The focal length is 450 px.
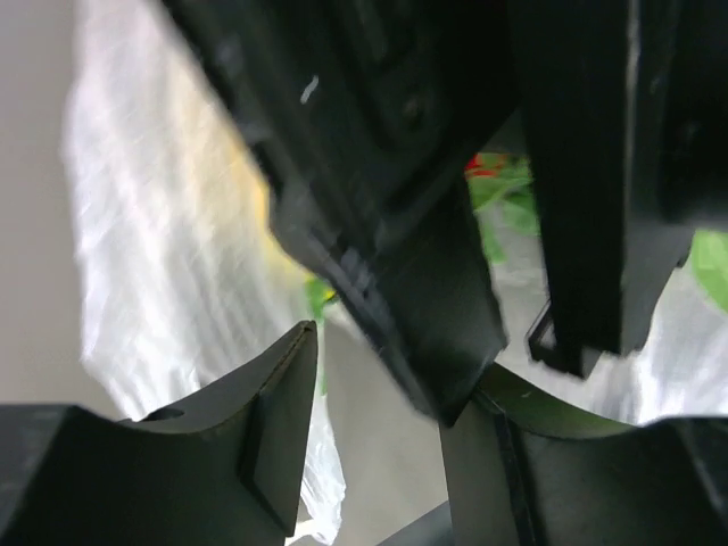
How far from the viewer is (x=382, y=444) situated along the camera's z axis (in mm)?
246

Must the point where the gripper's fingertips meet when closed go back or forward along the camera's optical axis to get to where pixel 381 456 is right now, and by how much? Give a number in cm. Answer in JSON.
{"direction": "forward", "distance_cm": 9.6}

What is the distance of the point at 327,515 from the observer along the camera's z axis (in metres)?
0.222

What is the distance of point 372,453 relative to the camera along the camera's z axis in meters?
0.244

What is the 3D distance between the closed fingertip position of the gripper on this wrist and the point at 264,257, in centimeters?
11.6

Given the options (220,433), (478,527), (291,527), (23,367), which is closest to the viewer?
(220,433)

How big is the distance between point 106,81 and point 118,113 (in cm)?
1.8

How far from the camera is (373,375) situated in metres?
0.247

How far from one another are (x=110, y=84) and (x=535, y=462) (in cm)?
26.6

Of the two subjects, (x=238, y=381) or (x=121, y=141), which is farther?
(x=121, y=141)

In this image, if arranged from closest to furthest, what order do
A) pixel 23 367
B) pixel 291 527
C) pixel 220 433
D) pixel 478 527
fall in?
pixel 220 433 < pixel 478 527 < pixel 291 527 < pixel 23 367

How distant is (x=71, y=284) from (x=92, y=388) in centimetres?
5.3

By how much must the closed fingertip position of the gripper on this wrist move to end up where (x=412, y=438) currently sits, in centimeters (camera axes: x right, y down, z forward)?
(2.3, 7.3, 9.9)

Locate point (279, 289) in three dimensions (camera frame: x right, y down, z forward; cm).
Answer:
(-5.0, 0.9, 24.5)

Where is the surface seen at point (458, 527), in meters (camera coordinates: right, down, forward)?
(0.020, 0.058, 0.101)

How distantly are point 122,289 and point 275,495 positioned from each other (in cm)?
18.3

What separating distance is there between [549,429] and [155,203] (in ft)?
0.759

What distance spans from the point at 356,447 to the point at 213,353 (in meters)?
0.094

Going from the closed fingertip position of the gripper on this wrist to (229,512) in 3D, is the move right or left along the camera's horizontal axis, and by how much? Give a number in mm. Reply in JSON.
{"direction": "left", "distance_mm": 22}

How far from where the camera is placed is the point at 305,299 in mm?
243

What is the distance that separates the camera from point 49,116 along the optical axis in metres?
0.225

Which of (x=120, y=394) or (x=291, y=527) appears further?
(x=120, y=394)

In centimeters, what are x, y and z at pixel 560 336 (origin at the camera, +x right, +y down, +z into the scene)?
(3.1, 1.0, 7.1)

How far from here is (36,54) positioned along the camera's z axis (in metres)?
0.226

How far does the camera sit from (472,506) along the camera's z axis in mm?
87

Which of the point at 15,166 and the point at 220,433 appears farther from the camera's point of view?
the point at 15,166

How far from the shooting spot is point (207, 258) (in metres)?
0.243
